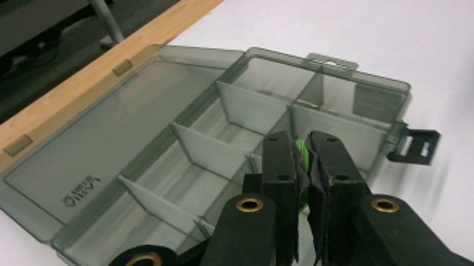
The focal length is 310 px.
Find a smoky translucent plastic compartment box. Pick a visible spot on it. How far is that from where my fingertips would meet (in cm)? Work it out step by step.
Where the fingertips would meet: pixel (292, 157), depth ≈ 10.8 cm
Smoky translucent plastic compartment box: pixel (127, 182), depth ≈ 18.0 cm
Ahead = object depth - fingertip depth = 18.0 - 10.8 = 7.2 cm
Right of the fingertips ≈ -9.3 cm
Down from the fingertips ≈ 1.2 cm
Total distance = sqrt(ahead^2 + right^2 + down^2) = sqrt(7.2^2 + (-9.3)^2 + 1.2^2) = 11.8 cm
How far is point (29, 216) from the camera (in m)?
0.21
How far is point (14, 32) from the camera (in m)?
1.28
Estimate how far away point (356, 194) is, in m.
0.08
